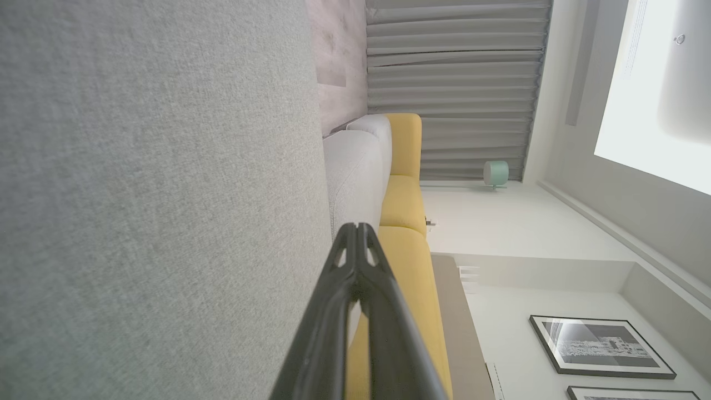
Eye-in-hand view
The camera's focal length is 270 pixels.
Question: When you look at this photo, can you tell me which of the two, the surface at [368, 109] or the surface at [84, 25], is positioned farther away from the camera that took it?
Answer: the surface at [368, 109]

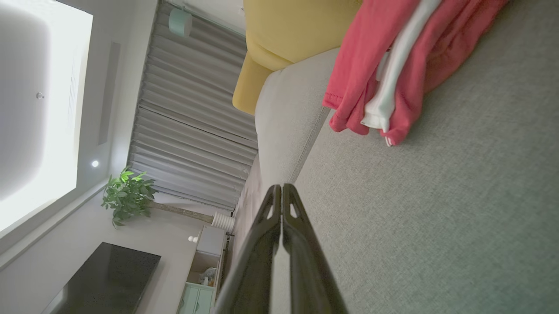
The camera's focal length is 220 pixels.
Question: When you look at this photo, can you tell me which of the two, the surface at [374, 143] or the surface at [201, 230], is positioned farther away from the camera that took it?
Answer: the surface at [201, 230]

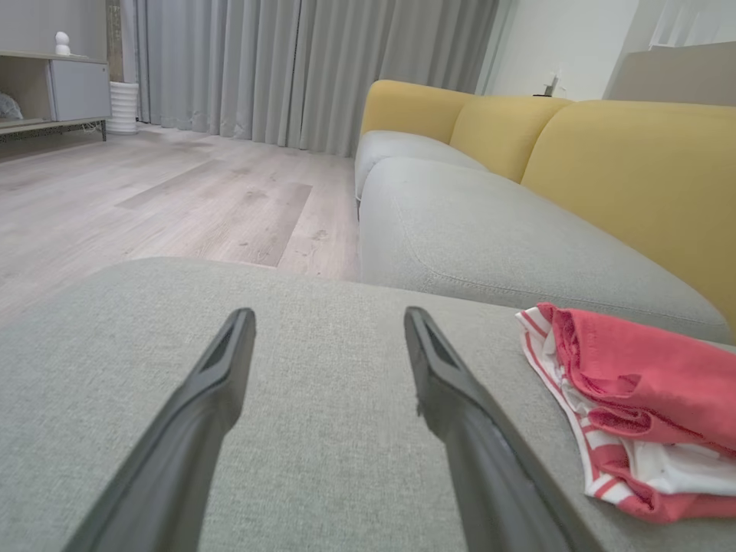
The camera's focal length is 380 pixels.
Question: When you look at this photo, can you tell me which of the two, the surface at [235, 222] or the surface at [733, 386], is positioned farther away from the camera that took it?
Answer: the surface at [235, 222]

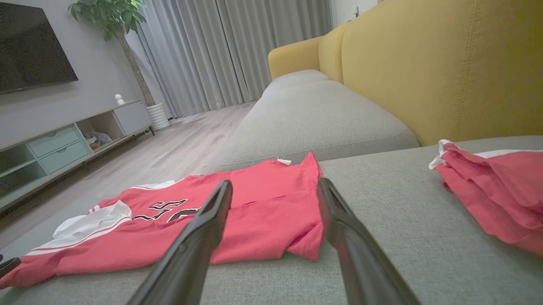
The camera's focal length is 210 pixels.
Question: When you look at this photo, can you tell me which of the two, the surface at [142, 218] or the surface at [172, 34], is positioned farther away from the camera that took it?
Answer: the surface at [172, 34]

